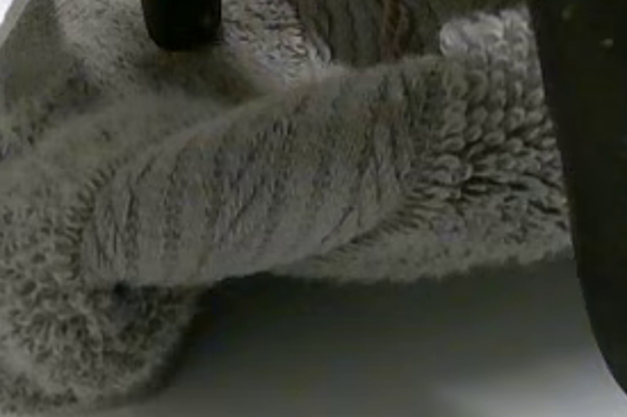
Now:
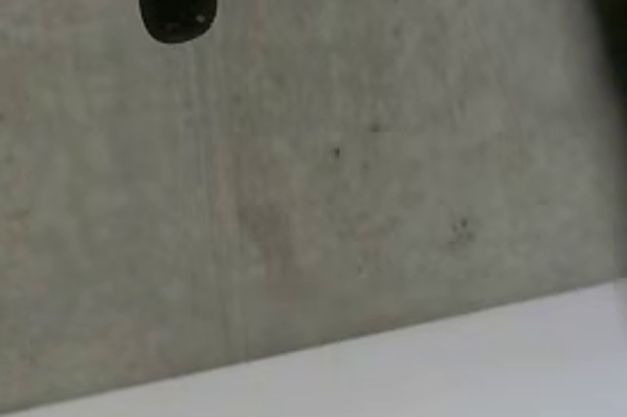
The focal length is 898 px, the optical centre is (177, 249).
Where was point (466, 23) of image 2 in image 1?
out of view
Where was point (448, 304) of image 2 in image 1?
out of view
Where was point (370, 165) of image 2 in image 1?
out of view
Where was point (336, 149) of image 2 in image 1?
out of view
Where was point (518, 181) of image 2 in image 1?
out of view
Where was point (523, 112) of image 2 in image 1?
out of view
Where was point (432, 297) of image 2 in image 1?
out of view
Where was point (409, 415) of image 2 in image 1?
out of view
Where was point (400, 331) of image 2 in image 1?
out of view
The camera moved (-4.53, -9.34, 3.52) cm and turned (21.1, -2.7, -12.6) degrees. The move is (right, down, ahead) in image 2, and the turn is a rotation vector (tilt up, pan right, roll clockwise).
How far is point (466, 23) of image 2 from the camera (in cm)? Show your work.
In image 1: out of view, so can't triangulate
Depth by eye ≈ 73.1 cm
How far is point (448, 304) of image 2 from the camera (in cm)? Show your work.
In image 1: out of view, so can't triangulate
Depth by eye ≈ 75.7 cm
